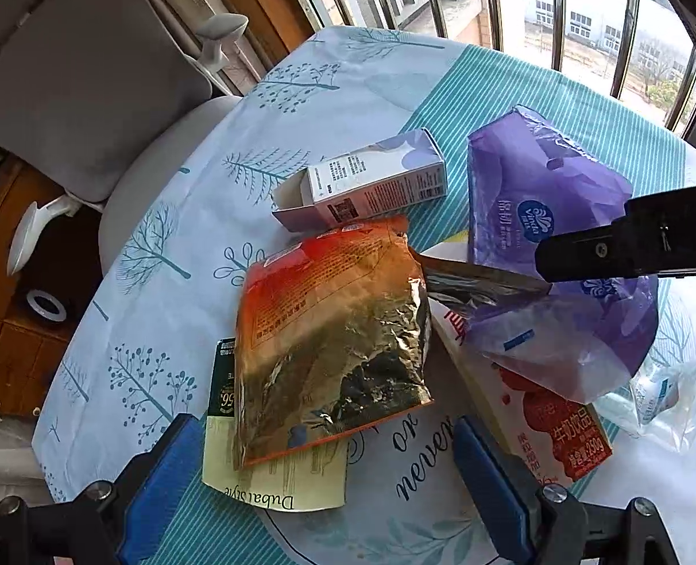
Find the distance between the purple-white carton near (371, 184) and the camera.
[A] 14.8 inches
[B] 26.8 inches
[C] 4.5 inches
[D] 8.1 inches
[D]
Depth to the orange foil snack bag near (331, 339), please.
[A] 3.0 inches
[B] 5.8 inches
[B]
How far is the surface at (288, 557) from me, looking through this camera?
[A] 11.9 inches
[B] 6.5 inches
[B]
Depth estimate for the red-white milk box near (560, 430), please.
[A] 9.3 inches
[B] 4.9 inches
[B]
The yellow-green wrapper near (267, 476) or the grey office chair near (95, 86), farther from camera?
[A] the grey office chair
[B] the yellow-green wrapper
[A]
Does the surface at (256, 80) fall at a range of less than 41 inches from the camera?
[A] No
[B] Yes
[B]
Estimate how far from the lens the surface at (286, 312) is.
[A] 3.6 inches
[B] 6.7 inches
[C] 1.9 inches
[B]
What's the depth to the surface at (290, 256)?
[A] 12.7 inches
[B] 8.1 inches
[B]
